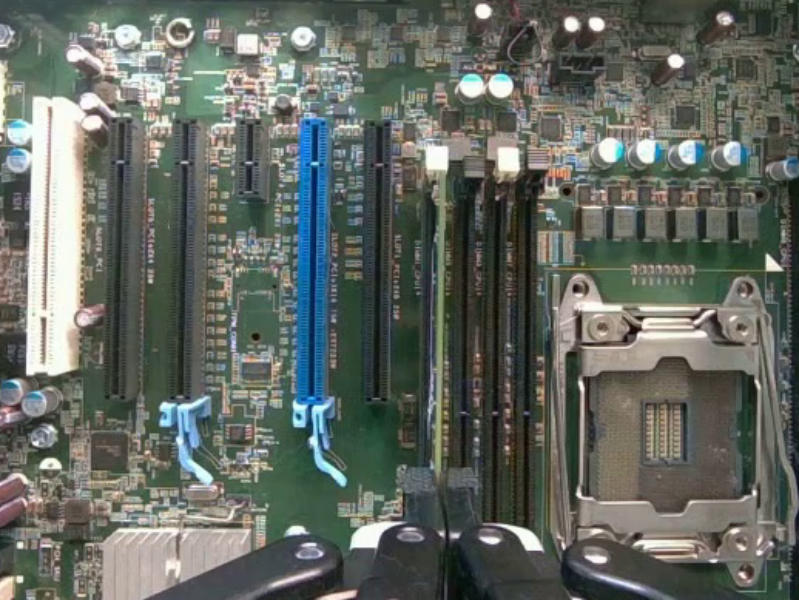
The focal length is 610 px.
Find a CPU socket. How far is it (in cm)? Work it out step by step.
Location: (671, 471)
Edge pixels: (549, 428), (782, 433)
Size in pixels = √((782 - 549)² + (433 - 428)²) = 233 px
Physical size ≈ 7.9 cm
Depth = focal length × physical size / size in pixels = 610 × 7.9 / 233 = 20.7 cm
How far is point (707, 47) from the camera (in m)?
0.21
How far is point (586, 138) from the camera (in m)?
0.21
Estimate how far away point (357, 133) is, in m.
0.20
